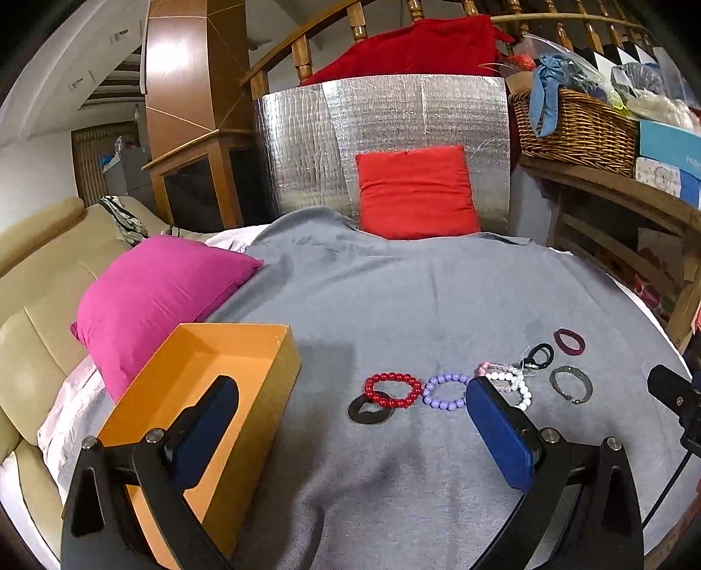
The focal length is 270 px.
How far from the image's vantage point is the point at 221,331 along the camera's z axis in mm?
343

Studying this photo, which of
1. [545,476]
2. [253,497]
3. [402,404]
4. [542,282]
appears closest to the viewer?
[545,476]

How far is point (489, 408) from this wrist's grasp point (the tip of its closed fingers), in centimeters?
6.9

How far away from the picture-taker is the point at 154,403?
0.28 meters

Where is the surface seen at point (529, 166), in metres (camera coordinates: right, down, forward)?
(0.695, -0.517, 0.772)

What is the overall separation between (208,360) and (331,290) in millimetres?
261

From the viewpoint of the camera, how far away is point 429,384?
283 millimetres

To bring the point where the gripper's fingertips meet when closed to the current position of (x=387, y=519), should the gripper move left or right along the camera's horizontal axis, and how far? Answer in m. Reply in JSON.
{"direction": "right", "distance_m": 0.032}

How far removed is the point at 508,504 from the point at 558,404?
0.14 metres

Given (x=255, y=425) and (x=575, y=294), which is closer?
(x=255, y=425)

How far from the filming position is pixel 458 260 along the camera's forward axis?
56.3 cm

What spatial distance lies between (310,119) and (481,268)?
33.17 inches

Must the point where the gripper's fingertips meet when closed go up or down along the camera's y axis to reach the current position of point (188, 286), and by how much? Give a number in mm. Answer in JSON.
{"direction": "up", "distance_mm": 61}

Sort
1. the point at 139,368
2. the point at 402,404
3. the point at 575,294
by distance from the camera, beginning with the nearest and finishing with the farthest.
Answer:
the point at 402,404 → the point at 139,368 → the point at 575,294

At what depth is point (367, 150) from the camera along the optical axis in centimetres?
92.1

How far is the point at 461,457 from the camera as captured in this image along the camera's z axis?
0.664 ft

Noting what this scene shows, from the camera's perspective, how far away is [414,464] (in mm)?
207

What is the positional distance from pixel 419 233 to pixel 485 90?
66.4 cm

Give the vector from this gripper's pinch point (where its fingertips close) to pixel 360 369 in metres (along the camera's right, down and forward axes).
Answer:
(0.014, 0.050, 0.196)

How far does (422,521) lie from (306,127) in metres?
1.15

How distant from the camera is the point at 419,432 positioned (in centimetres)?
23.7

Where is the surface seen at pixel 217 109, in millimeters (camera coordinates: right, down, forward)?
(-490, -711, 723)

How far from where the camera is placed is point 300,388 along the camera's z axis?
313 mm

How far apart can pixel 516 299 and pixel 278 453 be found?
1.402ft

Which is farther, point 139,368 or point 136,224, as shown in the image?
point 136,224

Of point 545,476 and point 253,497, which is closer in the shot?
point 545,476

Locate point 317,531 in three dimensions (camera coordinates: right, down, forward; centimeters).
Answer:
(-2.6, 19.3, 16.3)
